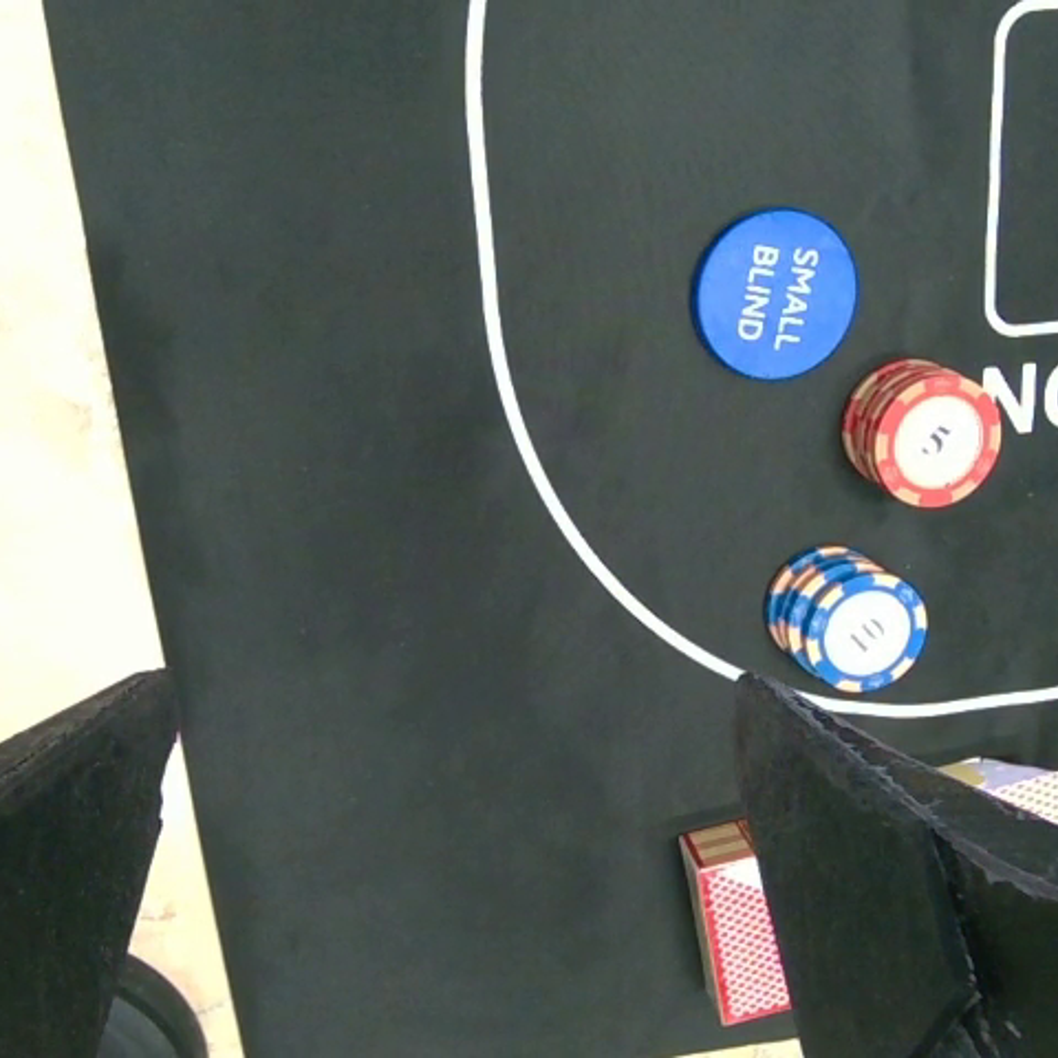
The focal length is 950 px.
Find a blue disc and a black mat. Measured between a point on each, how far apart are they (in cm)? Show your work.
Blue disc: at (774, 296), depth ~ 27.6 cm
Black mat: at (305, 331), depth ~ 26.8 cm
Gap in the image plane ~ 13.6 cm
Depth gap = 27.6 - 26.8 = 0.8 cm
Total distance = sqrt(gap in the image plane**2 + depth gap**2) = sqrt(13.6**2 + 0.8**2) = 13.6 cm
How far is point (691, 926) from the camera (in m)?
0.34
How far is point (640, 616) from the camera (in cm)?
30.2
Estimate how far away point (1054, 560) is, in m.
0.31
